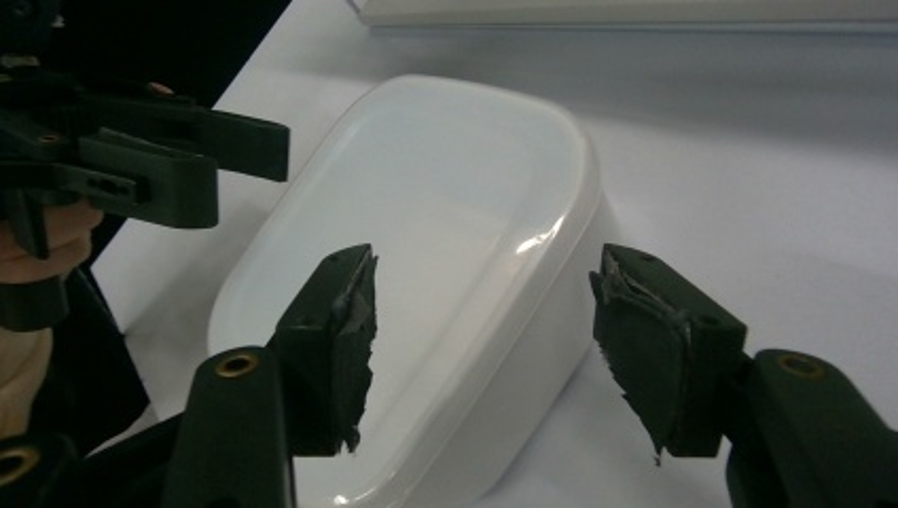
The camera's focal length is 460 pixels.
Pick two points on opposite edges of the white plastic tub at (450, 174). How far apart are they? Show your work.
Physical size: about 12.2 cm
Opposite edges: (278, 204), (557, 392)
Apparent size = sqrt((557 - 278)^2 + (392 - 204)^2) = 336 px
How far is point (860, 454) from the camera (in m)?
0.052
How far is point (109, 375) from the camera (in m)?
0.332
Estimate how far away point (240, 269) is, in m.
0.171
